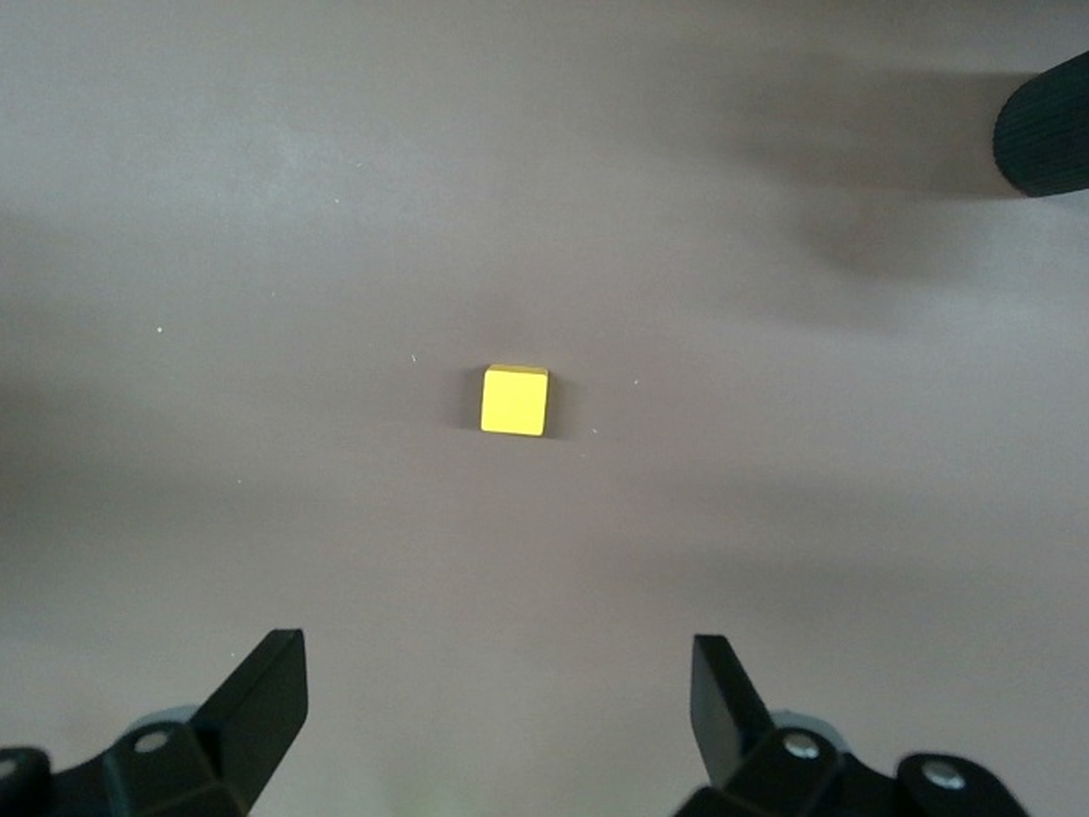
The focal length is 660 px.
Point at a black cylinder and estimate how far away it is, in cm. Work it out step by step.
Position in the image: (1042, 128)
Endpoints: (1041, 74), (1041, 194)
Apparent size = 194 − 74 = 120 px
Actual size ≈ 8.8 cm
Distance from the camera = focal length × actual size ÷ apparent size = 660 × 8.8 ÷ 120 = 48.4 cm
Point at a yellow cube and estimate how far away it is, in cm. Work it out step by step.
Position in the image: (516, 390)
Endpoints: (511, 433), (517, 366)
Apparent size = √((517 − 511)² + (433 − 366)²) = 67 px
Actual size ≈ 5.5 cm
Distance from the camera = focal length × actual size ÷ apparent size = 660 × 5.5 ÷ 67 = 54.2 cm
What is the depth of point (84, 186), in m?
0.540
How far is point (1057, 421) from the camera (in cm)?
57.2
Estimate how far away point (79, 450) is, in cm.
58.1
